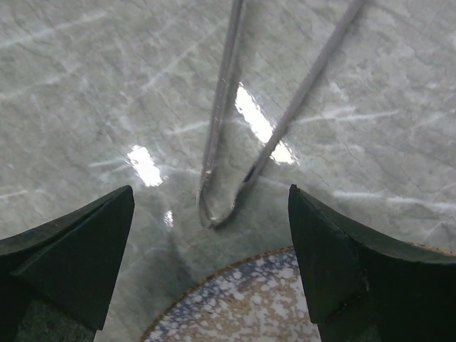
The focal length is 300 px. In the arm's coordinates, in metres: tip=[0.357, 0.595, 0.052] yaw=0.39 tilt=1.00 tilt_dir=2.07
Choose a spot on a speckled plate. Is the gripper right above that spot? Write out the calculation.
Speckled plate: pixel (237, 311)
Where the gripper would land: (220, 192)
Error right in the picture ~ 0.011 m
Error up in the picture ~ -0.062 m
Picture right, in the arm's axes = (cos(yaw), sin(yaw)) = (cos(0.39), sin(0.39)) = (0.925, 0.380)
Picture up, in the arm's axes = (-sin(yaw), cos(yaw)) = (-0.380, 0.925)
Move = error right * picture right + error up * picture up = 0.011 * (0.925, 0.380) + (-0.062) * (-0.380, 0.925) = (0.034, -0.053) m
New position = tip + move = (0.357, 0.595) + (0.034, -0.053) = (0.391, 0.542) m
Distance to move = sqrt(0.034**2 + (-0.053)**2) = 0.063 m
Lined up (within 0.02 m)? 0.063 >= 0.02, so no
